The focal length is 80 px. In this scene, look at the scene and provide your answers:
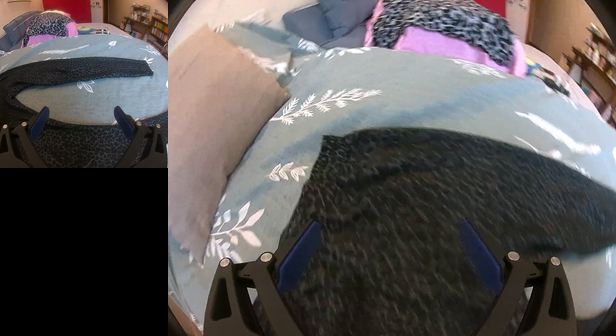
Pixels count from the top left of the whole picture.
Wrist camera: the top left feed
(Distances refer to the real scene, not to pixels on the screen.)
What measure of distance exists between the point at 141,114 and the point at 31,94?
1.183 ft

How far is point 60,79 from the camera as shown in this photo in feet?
0.847

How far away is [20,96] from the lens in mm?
230

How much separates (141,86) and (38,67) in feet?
1.417

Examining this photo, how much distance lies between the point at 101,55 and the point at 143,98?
10.26 inches

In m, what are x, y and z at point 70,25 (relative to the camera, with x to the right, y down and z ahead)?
(-0.142, -0.647, 0.706)

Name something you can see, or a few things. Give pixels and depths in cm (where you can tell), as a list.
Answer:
- blue-green leaf-patterned bedspread (120, 93): 22.8 cm
- grey headboard cushion (16, 33)

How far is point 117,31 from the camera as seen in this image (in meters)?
1.297

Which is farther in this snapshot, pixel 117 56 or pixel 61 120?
pixel 117 56

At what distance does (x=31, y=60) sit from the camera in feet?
1.231

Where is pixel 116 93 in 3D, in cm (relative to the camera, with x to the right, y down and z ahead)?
(9.9, 2.8, 22.9)

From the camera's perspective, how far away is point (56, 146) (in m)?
0.136

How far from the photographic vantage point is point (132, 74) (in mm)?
263

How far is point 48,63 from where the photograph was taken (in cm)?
33.1

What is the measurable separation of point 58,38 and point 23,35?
1152mm

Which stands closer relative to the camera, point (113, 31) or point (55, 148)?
point (55, 148)

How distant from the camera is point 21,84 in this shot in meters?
0.253
